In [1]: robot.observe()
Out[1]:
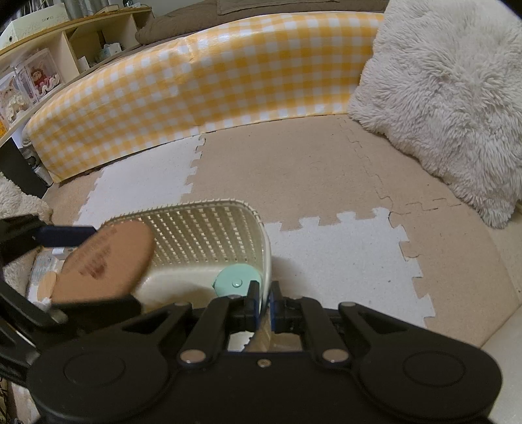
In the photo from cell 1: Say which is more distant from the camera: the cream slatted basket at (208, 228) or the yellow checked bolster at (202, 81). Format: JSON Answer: {"result": "yellow checked bolster"}
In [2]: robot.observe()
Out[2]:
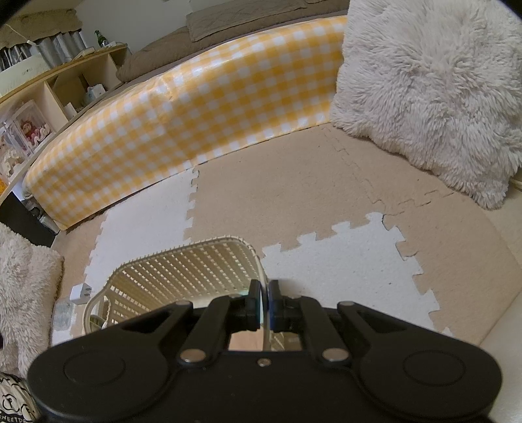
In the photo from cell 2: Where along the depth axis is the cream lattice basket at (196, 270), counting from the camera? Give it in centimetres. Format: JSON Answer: {"result_cm": 23.2}
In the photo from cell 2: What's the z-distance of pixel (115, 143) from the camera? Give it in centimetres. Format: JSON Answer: {"result_cm": 42.6}
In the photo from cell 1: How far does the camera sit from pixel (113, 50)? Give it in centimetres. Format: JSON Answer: {"result_cm": 89.9}
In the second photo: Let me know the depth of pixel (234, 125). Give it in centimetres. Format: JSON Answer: {"result_cm": 47.0}
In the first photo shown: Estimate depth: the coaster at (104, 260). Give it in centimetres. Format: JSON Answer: {"result_cm": 12.5}
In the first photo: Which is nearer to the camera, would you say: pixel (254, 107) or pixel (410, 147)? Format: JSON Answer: {"result": "pixel (410, 147)"}
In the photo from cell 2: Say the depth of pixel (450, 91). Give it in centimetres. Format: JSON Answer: {"result_cm": 19.9}
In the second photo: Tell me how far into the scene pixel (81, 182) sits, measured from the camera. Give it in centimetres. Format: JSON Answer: {"result_cm": 48.5}
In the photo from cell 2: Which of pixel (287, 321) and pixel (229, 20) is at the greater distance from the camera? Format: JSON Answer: {"result": "pixel (229, 20)"}
